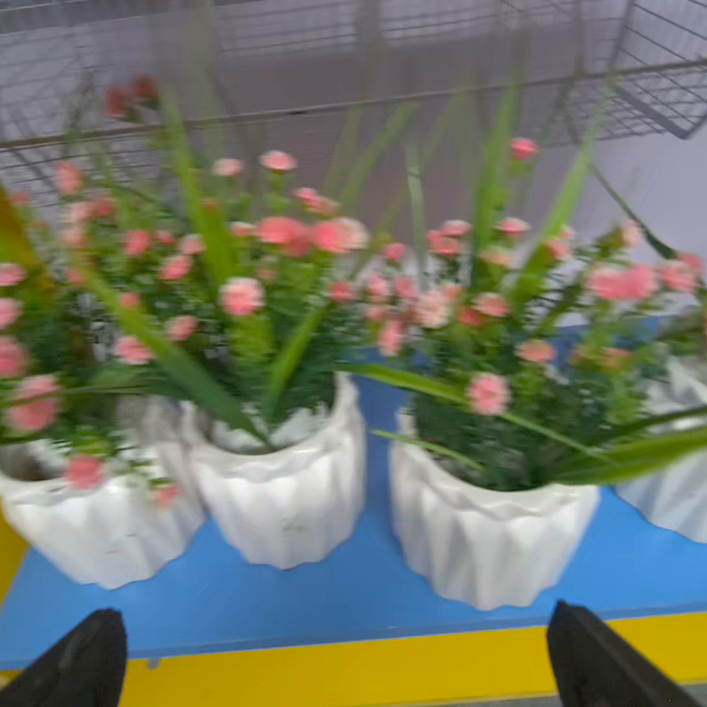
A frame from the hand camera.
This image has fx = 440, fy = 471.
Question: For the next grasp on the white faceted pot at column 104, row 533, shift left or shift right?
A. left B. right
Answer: A.

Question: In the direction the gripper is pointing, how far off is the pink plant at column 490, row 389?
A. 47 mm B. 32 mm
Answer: A.

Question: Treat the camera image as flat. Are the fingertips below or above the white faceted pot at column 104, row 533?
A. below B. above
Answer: A.

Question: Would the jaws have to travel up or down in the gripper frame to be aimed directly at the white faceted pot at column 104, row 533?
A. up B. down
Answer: B.

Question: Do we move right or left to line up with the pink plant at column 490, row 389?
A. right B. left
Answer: A.

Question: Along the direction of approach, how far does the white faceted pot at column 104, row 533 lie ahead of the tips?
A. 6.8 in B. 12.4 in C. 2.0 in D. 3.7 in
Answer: D.

